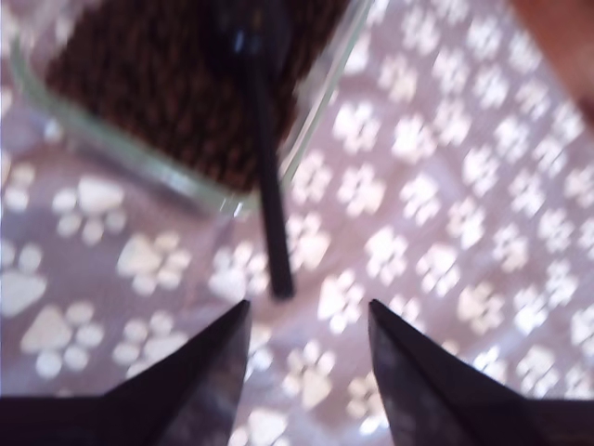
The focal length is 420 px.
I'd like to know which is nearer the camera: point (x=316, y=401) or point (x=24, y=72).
Point (x=24, y=72).
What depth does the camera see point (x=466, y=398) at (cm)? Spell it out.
Eight centimetres.
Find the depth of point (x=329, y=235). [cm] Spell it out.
Twenty-six centimetres.
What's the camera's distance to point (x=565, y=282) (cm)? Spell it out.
Thirty-two centimetres.
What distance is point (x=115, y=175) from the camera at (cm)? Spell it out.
Twenty-two centimetres.
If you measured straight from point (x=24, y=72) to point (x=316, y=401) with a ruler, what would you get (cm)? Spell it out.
Twenty centimetres.
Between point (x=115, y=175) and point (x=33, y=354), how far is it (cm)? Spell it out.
Nine centimetres.
